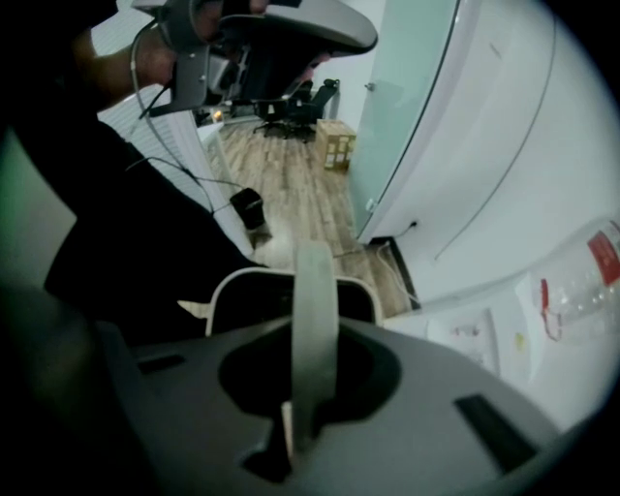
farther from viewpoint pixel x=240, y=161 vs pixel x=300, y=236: pixel x=240, y=161
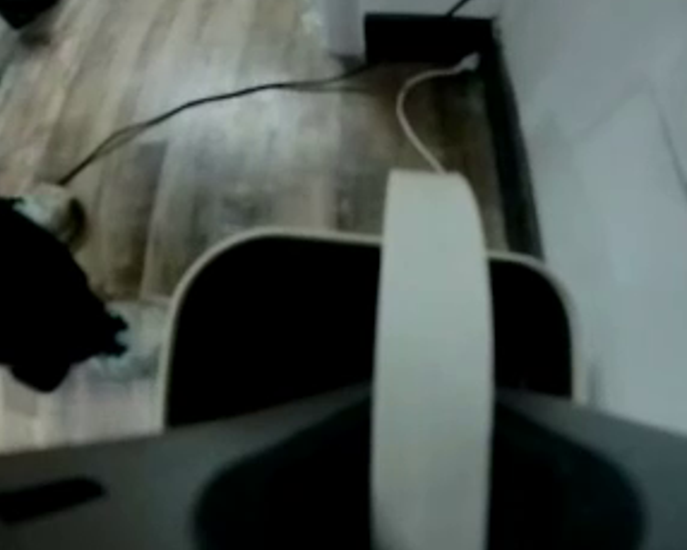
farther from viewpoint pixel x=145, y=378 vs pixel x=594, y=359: pixel x=145, y=378
